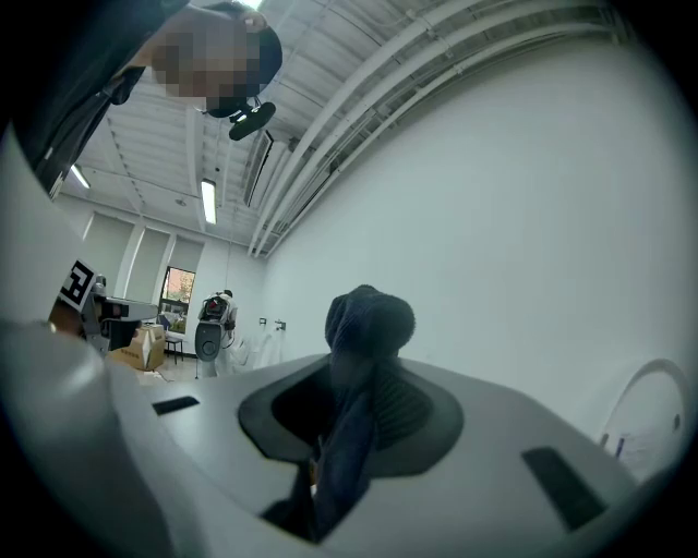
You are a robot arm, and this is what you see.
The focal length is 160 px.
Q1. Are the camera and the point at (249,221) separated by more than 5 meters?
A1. nope

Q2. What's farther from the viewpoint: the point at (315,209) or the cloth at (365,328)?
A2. the point at (315,209)

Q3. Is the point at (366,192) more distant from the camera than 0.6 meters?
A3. yep

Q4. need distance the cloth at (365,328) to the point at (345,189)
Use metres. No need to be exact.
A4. 1.5 meters

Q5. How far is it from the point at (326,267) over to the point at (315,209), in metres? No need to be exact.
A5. 1.0 meters

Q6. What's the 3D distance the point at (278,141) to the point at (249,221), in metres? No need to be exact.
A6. 2.1 meters

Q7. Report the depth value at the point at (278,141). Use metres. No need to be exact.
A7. 1.2 meters

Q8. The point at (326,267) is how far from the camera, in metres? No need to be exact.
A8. 1.3 meters

